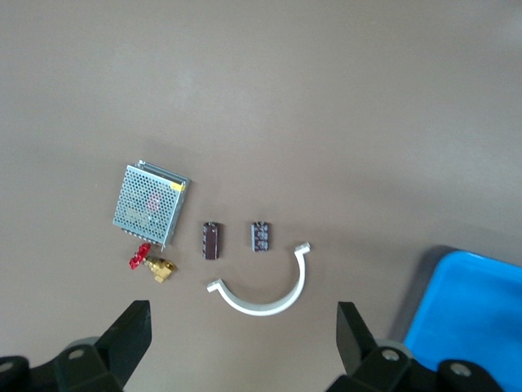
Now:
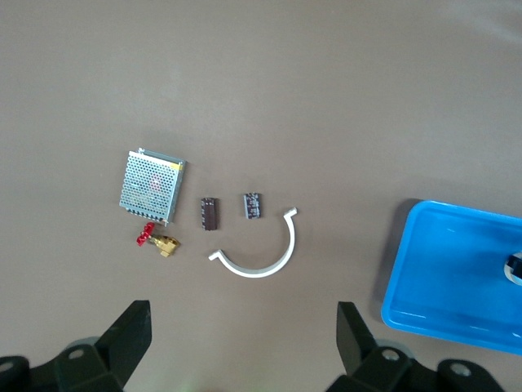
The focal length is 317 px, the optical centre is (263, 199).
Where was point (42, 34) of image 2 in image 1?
[40, 24]
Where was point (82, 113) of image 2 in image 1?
[79, 116]
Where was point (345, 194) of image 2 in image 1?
[367, 234]
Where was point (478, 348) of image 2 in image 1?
out of view
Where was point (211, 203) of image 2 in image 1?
[214, 230]
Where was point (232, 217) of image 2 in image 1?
[236, 246]
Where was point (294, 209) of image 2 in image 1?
[306, 244]
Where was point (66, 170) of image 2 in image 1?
[58, 177]
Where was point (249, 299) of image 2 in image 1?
[248, 336]
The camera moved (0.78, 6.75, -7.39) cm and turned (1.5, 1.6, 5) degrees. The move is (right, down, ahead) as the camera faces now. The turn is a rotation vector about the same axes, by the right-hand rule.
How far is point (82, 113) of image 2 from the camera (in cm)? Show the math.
Same point in image 1: (79, 116)
Lens distortion: small
With the camera's turn undone = (79, 116) rotated by (-1.5, -1.6, -5) degrees = (62, 140)
Disparity in y = 140 − 113 = 27 px
Pixels from centre = 140 − 199 = -59 px
Depth = (focal length × move down − pixels from centre × move ahead) / disparity = (317 × 6.75 − (-59) × (-7.39)) / 27 = (2139.75 − 436.01) / 27 = 1703.74 / 27 = 63.1 cm
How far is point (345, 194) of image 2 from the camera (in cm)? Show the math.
Same point in image 1: (367, 234)
Lens distortion: small
With the camera's turn undone = (367, 234) rotated by (-1.5, -1.6, -5) degrees = (361, 233)
Disparity in y = 233 − 194 = 39 px
Pixels from centre = 233 − 199 = 34 px
Depth = (focal length × move down − pixels from centre × move ahead) / disparity = (317 × 6.75 − 34 × (-7.39)) / 39 = (2139.75 − (-251.26)) / 39 = 2391.01 / 39 = 61.3 cm
